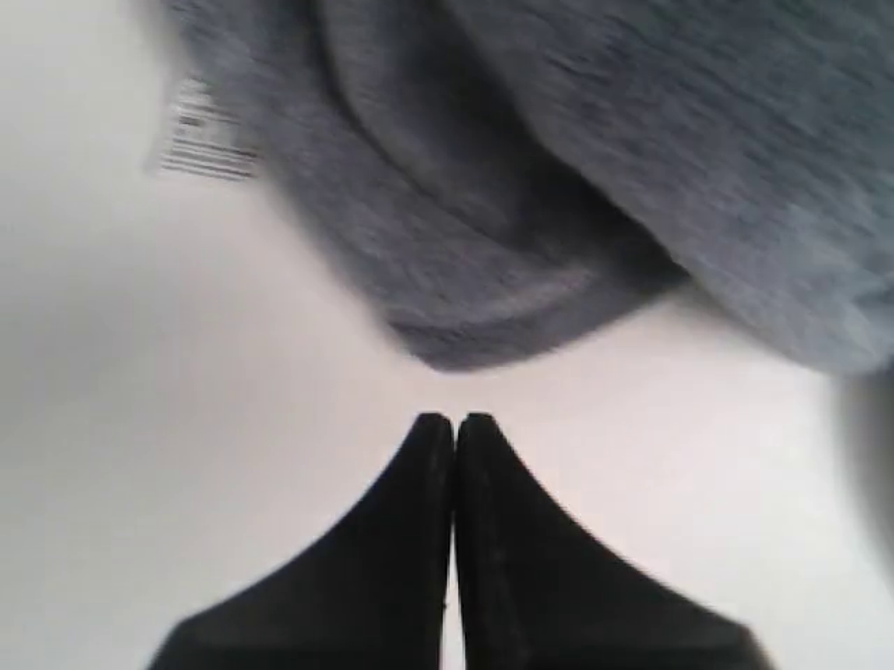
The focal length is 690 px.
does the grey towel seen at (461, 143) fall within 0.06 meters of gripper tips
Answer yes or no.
No
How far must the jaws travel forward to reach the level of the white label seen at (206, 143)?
10.4 centimeters
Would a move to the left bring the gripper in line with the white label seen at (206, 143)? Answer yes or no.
Yes
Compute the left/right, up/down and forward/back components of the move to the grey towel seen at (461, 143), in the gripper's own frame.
Right by 0.3 centimeters / up by 5.3 centimeters / forward by 6.5 centimeters
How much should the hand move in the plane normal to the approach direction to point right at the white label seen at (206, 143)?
Left by 7.0 centimeters / up by 4.8 centimeters
